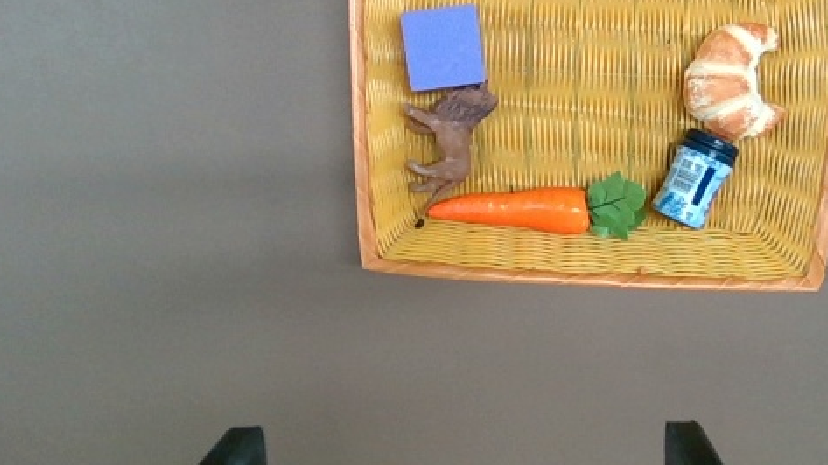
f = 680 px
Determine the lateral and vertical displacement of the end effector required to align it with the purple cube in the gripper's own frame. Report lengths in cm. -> 4.1 cm to the left, 13.5 cm up
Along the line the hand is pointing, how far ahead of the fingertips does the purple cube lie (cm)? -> ~38.4 cm
